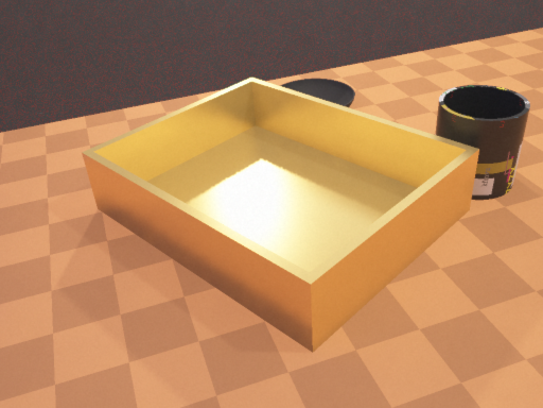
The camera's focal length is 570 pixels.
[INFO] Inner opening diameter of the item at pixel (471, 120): 6.3 cm
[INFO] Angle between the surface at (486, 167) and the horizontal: 89°
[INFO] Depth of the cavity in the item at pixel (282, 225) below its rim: 4.9 cm
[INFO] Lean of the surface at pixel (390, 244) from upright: 0°
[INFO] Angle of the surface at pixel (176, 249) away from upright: 0°
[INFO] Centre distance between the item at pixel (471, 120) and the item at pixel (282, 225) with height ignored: 17.5 cm
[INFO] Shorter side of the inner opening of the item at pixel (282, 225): 18.2 cm
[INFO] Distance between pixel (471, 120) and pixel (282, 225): 16.6 cm
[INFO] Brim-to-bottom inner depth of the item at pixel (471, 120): 7.0 cm
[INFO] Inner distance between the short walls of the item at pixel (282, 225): 23.2 cm
